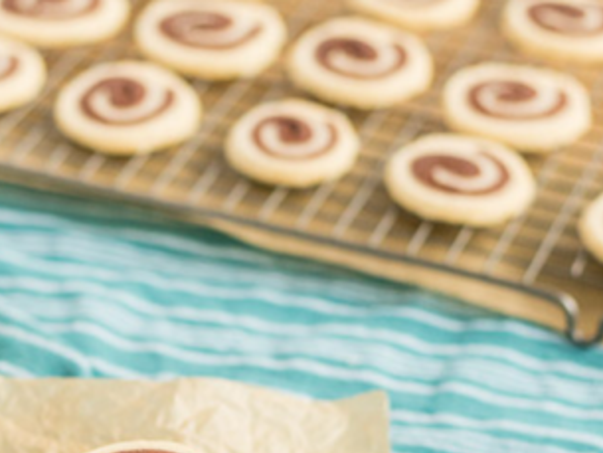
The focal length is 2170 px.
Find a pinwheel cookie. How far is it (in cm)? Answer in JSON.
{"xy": [516, 105], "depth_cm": 80.6}
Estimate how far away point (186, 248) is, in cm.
75.3
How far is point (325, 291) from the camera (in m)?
0.730
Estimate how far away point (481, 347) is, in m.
0.699
